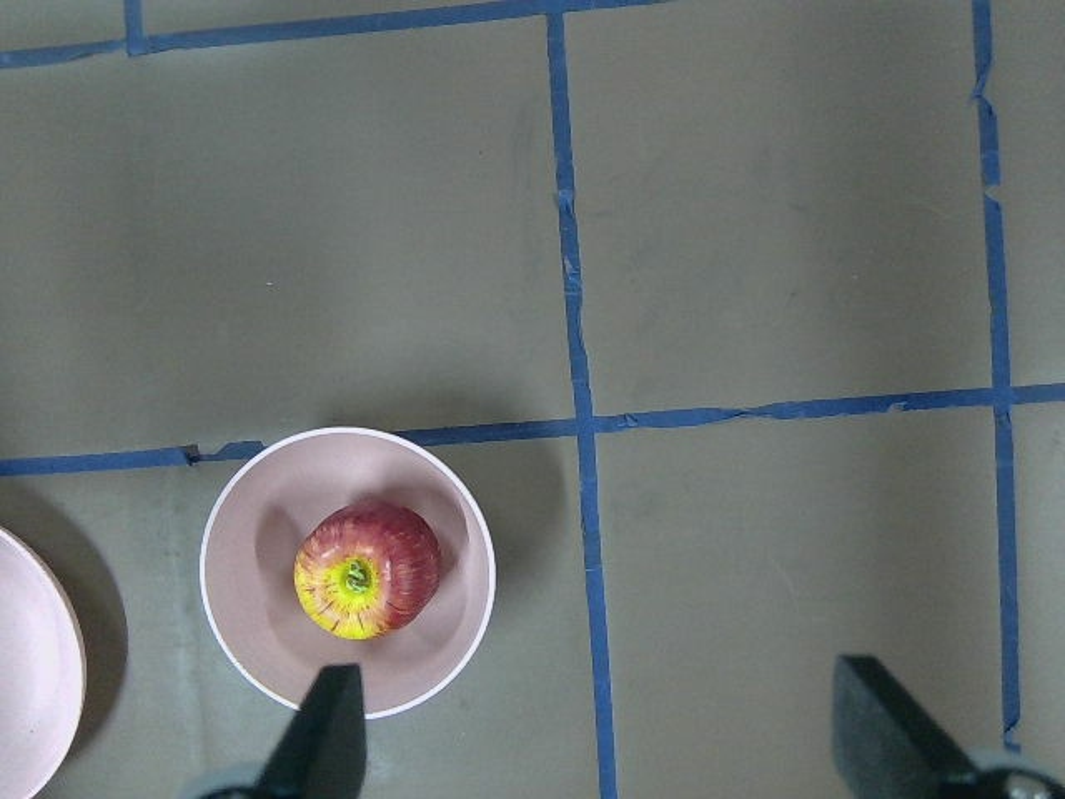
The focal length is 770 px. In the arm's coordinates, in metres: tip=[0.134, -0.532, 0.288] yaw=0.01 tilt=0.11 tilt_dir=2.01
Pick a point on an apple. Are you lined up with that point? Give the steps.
Apple: pixel (368, 565)
Where the gripper would land: (582, 501)
Offset right in the image ≈ -0.109 m
Offset up in the image ≈ -0.022 m
Image right, in the arm's axes = (cos(yaw), sin(yaw)) = (cos(0.01), sin(0.01)) = (1.000, 0.010)
Image up, in the arm's axes = (-sin(yaw), cos(yaw)) = (-0.010, 1.000)
Move = offset right × image right + offset up × image up = -0.109 × (1.000, 0.010) + (-0.022) × (-0.010, 1.000) = (-0.109, -0.023) m
Goal = tip + move = (0.134, -0.532) + (-0.109, -0.023) = (0.025, -0.555) m
Length of the move = √((-0.109)² + (-0.023)²) = 0.111 m
Lined up (within 0.02 m)? 0.111 ≥ 0.02, so no
